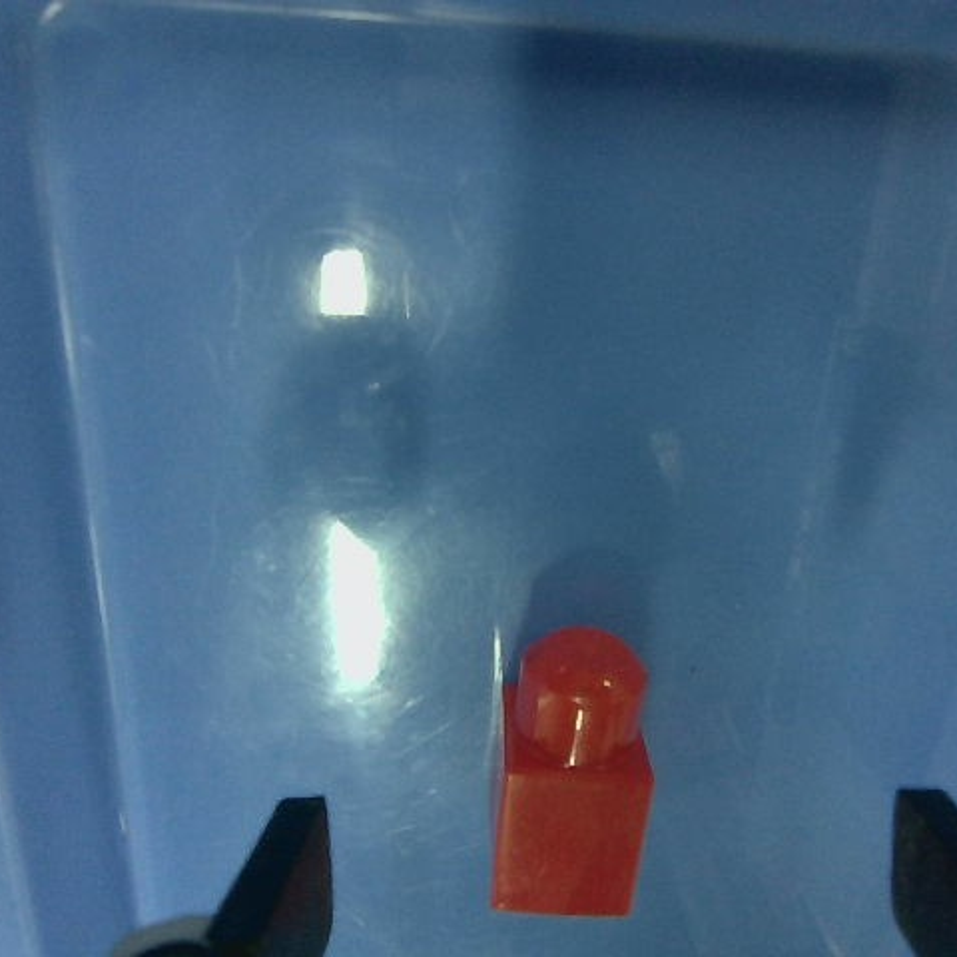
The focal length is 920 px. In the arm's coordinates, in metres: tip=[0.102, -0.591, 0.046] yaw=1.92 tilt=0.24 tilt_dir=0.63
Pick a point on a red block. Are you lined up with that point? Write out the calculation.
Red block: at (575, 806)
Going straight down, the gripper lands at: (586, 720)
Gap right in the image ≈ -0.003 m
Gap up in the image ≈ -0.018 m
Image right, in the arm's axes = (cos(yaw), sin(yaw)) = (cos(1.92), sin(1.92)) = (-0.342, 0.940)
Image up, in the arm's axes = (-sin(yaw), cos(yaw)) = (-0.940, -0.342)
Move = gap right · image right + gap up · image up = -0.003 · (-0.342, 0.940) + (-0.018) · (-0.940, -0.342) = (0.018, 0.003) m
Target = tip + move = (0.102, -0.591) + (0.018, 0.003) = (0.120, -0.588) m
Length of the move = √(0.018² + 0.003²) = 0.018 m
Lined up (within 0.02 m)? 0.018 < 0.02, so yes
